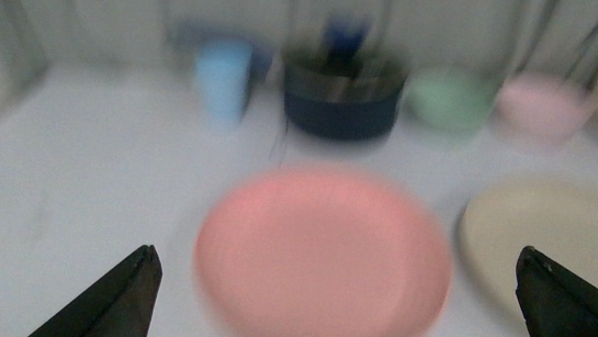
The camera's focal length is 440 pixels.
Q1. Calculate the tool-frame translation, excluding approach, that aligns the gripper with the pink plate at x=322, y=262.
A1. 0.9 inches to the right / 8.4 inches down

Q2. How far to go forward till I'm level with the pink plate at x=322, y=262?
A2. 8.6 inches

